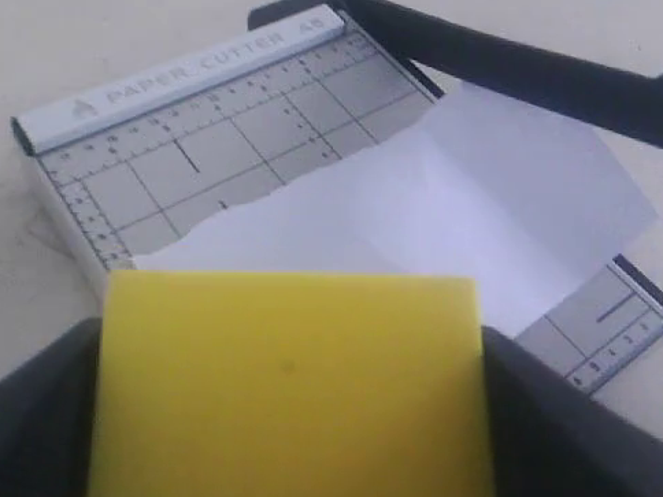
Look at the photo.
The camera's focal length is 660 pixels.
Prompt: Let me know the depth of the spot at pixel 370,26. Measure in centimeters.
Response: ~34.2 centimeters

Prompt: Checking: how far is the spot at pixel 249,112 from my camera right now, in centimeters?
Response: ~29.9 centimeters

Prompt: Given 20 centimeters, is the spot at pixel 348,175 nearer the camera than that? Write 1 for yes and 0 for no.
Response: 0

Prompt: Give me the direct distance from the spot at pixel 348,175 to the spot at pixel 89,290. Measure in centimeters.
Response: ~12.2 centimeters

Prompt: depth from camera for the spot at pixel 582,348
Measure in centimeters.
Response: ~25.6 centimeters

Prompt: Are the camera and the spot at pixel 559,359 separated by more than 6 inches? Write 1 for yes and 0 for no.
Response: 1

